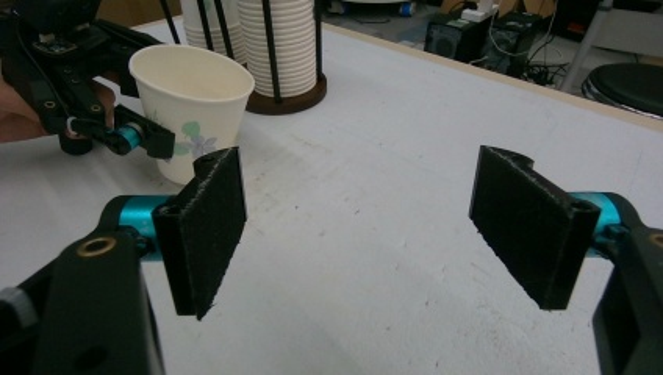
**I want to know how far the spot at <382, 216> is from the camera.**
9.5 inches

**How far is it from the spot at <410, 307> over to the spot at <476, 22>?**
62.4 inches

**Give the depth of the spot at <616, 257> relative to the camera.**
2.9 inches

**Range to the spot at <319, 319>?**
7.3 inches

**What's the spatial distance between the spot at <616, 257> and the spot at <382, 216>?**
6.7 inches

